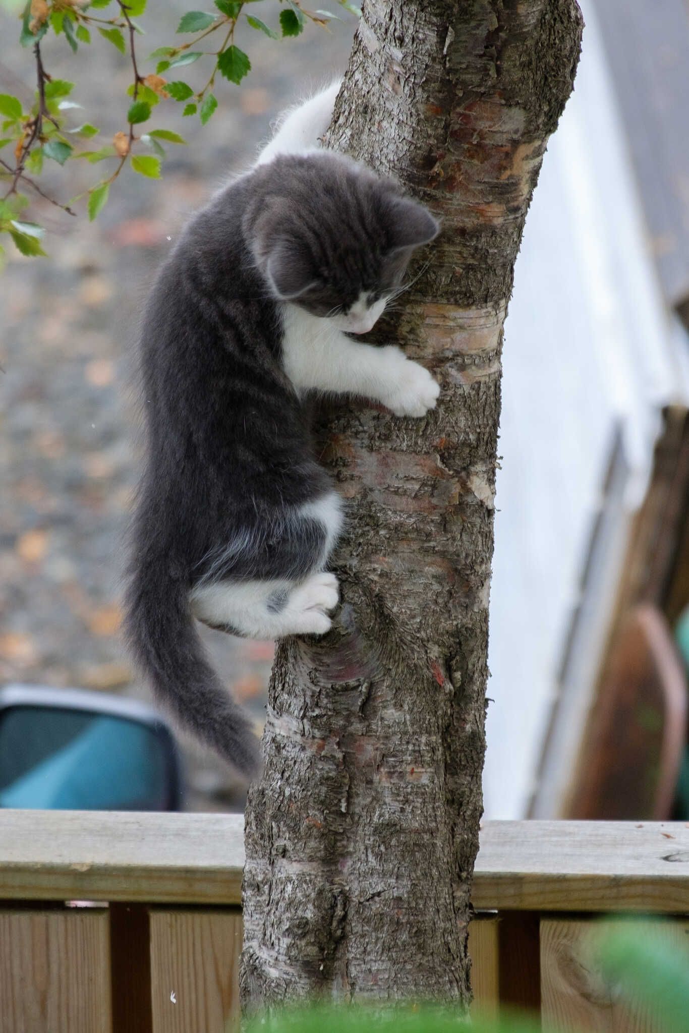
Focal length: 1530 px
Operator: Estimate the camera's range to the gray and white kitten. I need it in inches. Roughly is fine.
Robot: Roughly 30 inches.
